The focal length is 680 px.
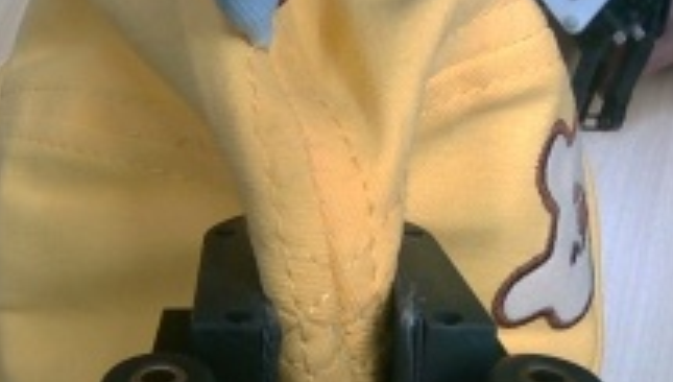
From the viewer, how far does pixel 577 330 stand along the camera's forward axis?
0.520 ft

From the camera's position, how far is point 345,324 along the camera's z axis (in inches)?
3.38

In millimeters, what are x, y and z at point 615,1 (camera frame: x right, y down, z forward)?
(142, -97, 383)

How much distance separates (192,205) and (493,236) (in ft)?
0.195

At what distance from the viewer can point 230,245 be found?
0.337 ft

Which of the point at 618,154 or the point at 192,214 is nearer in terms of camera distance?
the point at 192,214

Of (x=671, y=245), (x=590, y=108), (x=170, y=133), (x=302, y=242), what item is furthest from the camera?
(x=671, y=245)

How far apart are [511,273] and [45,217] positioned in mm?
98

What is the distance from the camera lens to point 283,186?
0.084 m

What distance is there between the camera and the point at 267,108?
3.36 inches

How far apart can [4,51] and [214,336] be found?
0.489 m

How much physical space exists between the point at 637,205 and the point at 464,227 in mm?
373

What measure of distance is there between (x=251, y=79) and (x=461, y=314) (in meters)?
0.039

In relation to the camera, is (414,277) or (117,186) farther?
(117,186)

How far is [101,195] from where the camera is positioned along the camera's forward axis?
5.56 inches

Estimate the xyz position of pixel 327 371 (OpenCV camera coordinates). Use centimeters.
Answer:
(-0.1, 2.3, 8.4)

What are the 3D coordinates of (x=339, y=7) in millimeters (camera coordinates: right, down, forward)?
(0, -28, 109)

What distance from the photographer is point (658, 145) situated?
0.478 meters

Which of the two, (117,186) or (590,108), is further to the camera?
(590,108)

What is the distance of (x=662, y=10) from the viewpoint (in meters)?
0.406

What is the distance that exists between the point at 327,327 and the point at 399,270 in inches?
0.57

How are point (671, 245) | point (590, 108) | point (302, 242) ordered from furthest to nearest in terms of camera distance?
point (671, 245) > point (590, 108) > point (302, 242)

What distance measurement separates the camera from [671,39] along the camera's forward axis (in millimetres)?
429
